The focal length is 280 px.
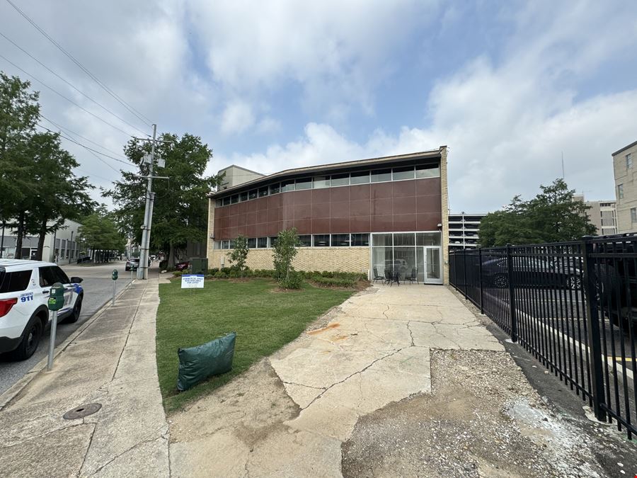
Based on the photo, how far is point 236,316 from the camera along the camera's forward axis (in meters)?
7.70

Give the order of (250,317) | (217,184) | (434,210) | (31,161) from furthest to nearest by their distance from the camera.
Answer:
(217,184) → (31,161) → (434,210) → (250,317)

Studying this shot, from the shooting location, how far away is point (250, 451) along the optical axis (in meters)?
2.41

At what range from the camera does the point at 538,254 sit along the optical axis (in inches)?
166

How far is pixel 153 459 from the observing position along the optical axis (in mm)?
2365

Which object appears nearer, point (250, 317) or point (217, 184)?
point (250, 317)

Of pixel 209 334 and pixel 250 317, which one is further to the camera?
pixel 250 317

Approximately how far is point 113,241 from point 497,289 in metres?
67.9

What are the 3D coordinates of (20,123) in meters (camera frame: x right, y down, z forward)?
(-24.18, -9.35, 22.42)

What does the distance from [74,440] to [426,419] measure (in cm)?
350

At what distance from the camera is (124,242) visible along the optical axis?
189 feet

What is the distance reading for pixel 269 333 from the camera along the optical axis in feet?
19.6

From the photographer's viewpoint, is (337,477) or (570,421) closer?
(337,477)

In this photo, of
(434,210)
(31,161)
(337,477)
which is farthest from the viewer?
(31,161)

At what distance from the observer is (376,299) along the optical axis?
10594 mm

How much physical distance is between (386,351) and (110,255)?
93.9m

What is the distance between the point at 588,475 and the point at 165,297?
43.7ft

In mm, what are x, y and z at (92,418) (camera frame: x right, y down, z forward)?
(-2523, 1998, 3086)

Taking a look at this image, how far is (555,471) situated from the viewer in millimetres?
2166

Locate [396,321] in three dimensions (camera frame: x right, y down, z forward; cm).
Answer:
(200, 213, 713)

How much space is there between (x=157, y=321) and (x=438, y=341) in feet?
23.5

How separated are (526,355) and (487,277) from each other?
3.16 metres

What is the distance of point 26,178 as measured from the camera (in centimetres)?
2239
